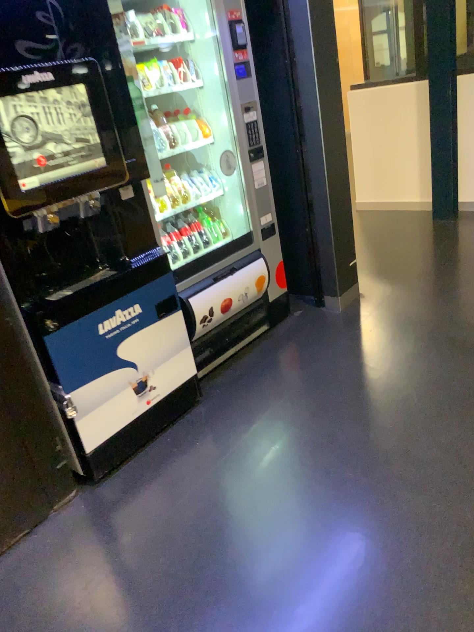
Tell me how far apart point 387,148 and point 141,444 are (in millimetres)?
3586

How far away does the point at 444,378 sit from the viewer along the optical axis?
232 centimetres

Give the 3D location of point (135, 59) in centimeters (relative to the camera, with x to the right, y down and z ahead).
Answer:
(-44, -111, 232)

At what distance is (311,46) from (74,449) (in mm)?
2234

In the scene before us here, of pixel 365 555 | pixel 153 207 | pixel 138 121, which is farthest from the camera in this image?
pixel 153 207

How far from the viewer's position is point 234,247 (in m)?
2.74

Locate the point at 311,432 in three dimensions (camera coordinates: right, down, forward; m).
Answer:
(0.31, 0.51, 2.16)

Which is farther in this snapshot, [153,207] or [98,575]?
[153,207]

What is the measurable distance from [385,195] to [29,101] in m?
3.86

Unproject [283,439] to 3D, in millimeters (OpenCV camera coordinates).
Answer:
(198, 536, 2150)

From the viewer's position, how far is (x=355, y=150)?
4.83 m

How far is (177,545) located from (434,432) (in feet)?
3.44

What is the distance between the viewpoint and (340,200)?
297 cm

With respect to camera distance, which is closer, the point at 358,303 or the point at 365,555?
the point at 365,555

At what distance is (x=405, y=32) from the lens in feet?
13.7

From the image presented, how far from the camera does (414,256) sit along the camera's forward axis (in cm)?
372

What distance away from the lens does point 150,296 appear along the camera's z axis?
2.18 meters

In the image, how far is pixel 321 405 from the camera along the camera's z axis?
2324mm

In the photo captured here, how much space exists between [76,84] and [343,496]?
66.0 inches

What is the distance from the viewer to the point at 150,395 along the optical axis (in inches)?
87.5

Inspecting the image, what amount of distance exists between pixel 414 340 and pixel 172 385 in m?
1.25

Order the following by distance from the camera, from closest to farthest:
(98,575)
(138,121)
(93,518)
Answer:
(98,575) < (93,518) < (138,121)

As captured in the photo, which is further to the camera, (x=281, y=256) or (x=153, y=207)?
(x=281, y=256)
